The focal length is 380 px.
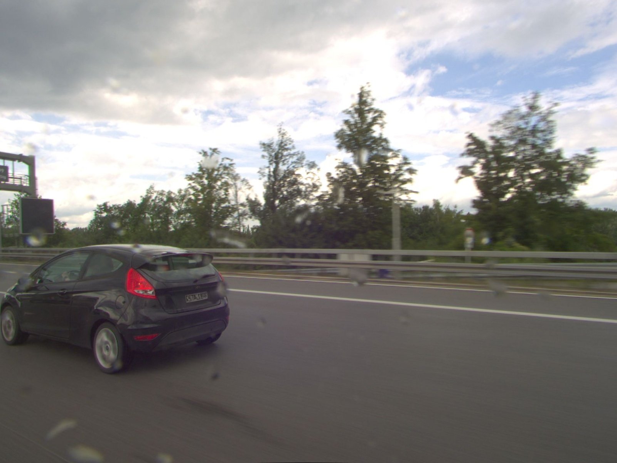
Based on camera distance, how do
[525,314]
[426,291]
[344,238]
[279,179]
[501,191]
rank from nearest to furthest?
[525,314] → [426,291] → [501,191] → [344,238] → [279,179]

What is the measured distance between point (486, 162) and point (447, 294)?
18.5 metres

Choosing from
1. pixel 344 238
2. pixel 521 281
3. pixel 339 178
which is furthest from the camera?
pixel 339 178

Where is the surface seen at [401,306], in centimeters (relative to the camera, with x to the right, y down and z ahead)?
(217, 169, 886)

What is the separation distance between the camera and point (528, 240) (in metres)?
26.4

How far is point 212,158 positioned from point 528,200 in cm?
2918

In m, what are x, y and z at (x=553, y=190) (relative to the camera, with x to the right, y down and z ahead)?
(17.68, -2.83, 27.66)

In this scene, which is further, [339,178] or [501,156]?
[339,178]

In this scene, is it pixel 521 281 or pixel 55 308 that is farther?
pixel 521 281

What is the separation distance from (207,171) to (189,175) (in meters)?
2.75

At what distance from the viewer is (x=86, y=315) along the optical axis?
446 centimetres

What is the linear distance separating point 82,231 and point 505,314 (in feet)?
188

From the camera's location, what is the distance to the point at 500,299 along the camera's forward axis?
9.94 metres

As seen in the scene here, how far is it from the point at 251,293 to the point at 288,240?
26.1 m

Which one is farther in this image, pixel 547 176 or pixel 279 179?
pixel 279 179

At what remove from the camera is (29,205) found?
31959 mm

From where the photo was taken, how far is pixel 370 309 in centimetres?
858

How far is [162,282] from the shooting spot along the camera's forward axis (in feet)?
13.1

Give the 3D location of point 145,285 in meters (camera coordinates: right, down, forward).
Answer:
(-1.78, 0.57, 4.09)

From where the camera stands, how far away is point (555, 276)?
11.7 metres

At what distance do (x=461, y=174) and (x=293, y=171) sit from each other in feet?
73.5

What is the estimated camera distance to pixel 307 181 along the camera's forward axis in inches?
1894

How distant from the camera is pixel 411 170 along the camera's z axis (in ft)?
104
